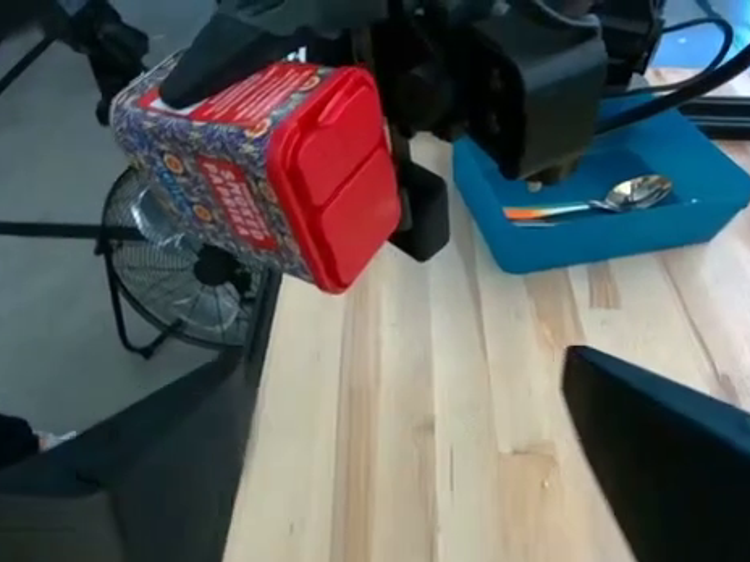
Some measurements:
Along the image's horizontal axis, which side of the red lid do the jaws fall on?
right

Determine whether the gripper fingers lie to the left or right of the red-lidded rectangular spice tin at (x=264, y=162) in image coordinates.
right

